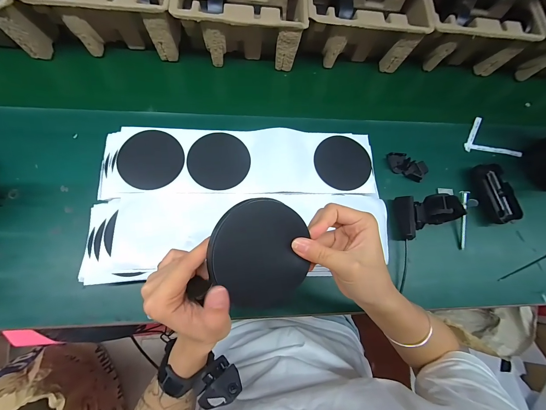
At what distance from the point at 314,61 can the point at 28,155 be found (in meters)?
0.555

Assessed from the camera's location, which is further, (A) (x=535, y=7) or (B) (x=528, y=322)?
(B) (x=528, y=322)

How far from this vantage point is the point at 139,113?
463 mm

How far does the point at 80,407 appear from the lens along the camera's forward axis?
509 millimetres

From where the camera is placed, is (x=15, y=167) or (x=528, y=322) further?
(x=528, y=322)

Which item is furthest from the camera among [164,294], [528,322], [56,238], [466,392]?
[528,322]

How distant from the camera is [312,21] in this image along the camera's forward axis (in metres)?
0.444

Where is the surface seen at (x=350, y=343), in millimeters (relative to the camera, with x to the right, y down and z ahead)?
(149, 266, 483)

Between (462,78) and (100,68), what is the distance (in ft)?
2.640

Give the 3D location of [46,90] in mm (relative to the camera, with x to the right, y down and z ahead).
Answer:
(-467, -236, 522)

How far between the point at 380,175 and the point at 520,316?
63.1 cm

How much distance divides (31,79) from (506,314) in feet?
4.131

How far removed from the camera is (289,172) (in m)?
0.404

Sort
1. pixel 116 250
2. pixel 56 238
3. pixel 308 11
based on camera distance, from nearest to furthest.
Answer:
1. pixel 116 250
2. pixel 56 238
3. pixel 308 11

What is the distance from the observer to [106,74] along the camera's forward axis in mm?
515

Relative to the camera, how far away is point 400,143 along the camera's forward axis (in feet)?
1.606

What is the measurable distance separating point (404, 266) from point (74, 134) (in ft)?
1.940

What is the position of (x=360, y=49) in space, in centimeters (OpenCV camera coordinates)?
(18.0, -32.0, 52.0)

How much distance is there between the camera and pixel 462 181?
0.467 m

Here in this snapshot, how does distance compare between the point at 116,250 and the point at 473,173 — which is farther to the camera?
the point at 473,173

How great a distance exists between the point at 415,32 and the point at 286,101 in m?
0.271

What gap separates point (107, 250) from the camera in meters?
0.338

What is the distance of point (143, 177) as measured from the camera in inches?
14.57
